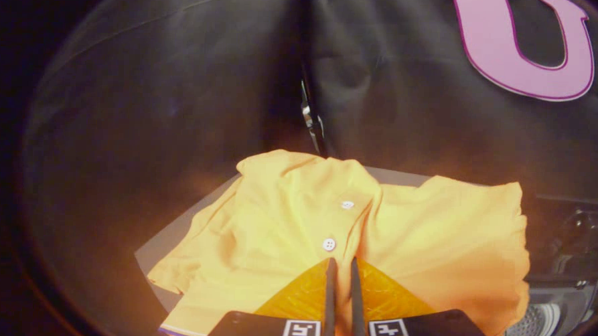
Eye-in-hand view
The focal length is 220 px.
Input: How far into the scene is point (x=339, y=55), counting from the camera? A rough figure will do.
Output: 15 inches
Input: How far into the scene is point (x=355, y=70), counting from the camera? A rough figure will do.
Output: 16 inches
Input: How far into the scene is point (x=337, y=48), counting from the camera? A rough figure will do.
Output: 15 inches
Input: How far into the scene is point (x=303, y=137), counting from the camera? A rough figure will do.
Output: 20 inches
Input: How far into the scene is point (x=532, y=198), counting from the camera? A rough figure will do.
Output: 11 inches
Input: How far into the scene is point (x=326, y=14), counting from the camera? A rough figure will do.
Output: 13 inches
